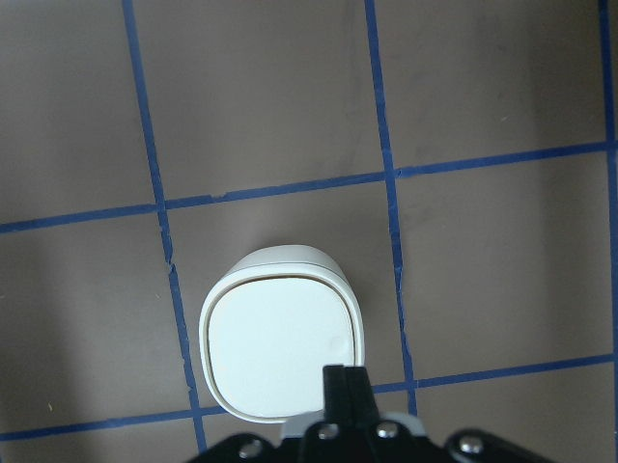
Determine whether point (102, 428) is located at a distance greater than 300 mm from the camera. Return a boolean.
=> true
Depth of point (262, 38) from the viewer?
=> about 447 mm
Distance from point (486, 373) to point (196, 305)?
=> about 334 mm
